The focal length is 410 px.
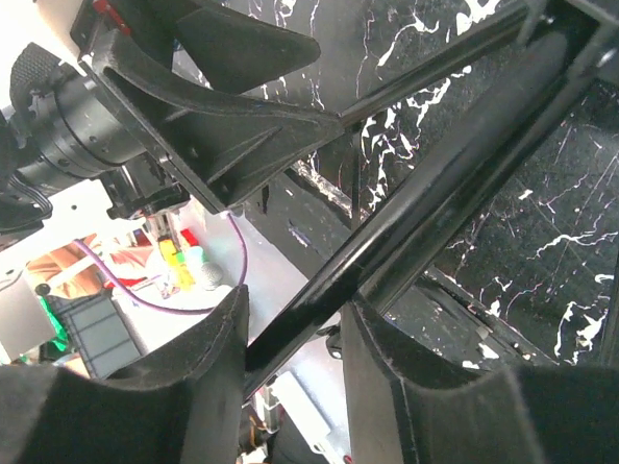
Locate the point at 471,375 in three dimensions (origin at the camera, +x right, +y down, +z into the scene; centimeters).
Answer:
(2.6, 2.3, 6.6)

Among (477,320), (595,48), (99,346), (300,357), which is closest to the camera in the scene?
(595,48)

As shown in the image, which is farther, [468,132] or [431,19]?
[431,19]

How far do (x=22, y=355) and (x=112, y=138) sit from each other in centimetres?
95.3

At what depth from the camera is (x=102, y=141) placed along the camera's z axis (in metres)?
0.22

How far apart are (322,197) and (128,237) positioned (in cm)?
119.9

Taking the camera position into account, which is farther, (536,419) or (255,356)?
(255,356)

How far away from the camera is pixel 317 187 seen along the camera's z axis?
1.284 ft

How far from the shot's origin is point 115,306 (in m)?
2.57

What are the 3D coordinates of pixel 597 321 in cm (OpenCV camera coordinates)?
(15.3, 4.8, 21.7)

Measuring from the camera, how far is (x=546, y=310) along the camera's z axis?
0.24 meters

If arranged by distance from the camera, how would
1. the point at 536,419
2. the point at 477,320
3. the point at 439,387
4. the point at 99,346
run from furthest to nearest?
the point at 99,346, the point at 477,320, the point at 439,387, the point at 536,419

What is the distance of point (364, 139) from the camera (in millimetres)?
303

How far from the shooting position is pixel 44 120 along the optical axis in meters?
0.22

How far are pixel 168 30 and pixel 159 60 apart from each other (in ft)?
0.11

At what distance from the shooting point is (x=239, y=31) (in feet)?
0.82

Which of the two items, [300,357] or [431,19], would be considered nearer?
[431,19]

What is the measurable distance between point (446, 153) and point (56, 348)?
9.989 feet

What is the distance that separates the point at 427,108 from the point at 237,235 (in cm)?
42.0

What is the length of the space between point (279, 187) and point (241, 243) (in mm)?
172

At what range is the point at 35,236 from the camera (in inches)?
16.24

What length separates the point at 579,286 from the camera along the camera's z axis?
0.22m

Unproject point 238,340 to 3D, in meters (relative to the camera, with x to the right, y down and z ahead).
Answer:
(-0.019, 0.029, 0.109)
